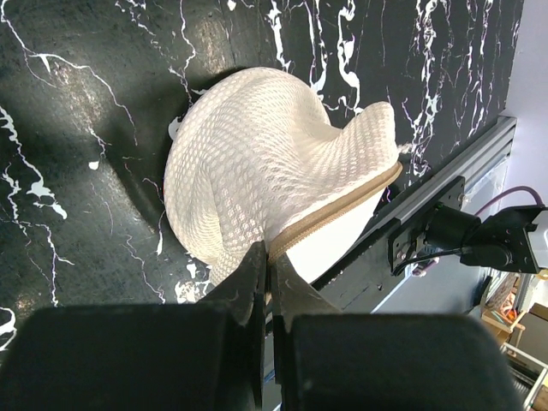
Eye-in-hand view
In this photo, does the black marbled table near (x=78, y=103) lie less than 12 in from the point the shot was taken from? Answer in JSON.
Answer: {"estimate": true}
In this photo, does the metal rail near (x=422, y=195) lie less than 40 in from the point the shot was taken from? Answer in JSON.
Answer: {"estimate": true}
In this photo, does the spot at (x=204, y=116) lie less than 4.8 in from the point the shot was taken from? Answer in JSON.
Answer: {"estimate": false}
